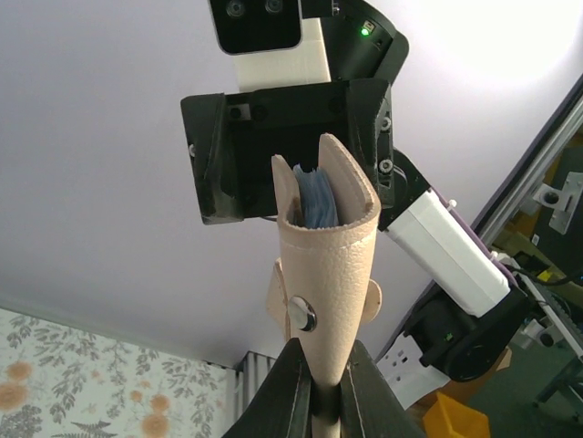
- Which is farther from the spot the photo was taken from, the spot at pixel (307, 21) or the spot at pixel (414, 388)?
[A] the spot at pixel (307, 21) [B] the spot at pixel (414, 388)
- B
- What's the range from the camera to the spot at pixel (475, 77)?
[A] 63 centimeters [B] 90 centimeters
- A
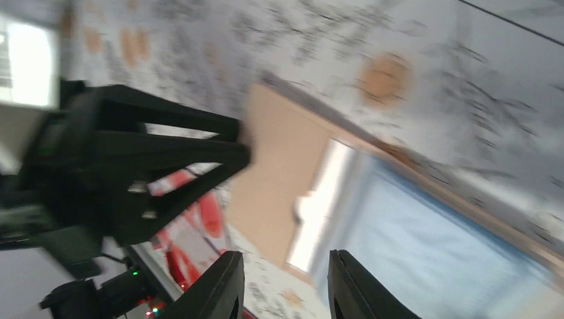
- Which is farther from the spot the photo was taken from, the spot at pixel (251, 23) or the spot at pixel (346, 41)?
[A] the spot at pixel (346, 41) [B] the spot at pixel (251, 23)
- B
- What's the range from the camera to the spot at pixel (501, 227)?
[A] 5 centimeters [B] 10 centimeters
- B
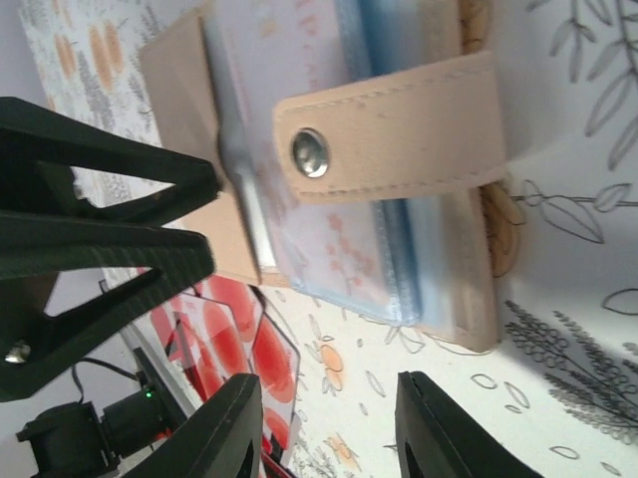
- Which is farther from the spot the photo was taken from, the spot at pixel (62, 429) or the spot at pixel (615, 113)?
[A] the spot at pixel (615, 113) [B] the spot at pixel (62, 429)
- B
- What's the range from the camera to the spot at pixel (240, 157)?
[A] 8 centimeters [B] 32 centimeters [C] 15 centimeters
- C
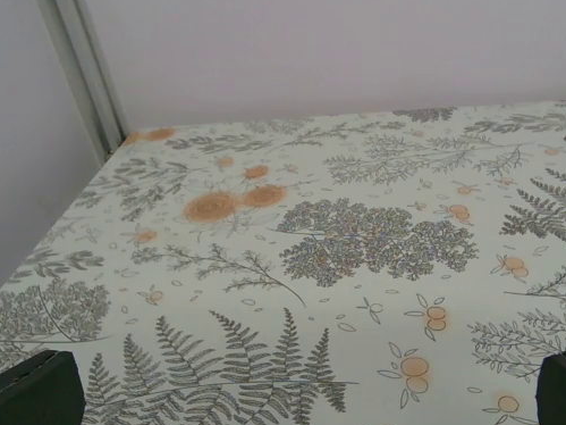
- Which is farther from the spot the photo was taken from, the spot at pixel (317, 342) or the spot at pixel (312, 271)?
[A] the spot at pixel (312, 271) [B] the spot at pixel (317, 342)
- A
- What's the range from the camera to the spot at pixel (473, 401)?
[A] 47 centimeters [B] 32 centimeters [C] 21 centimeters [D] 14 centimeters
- C
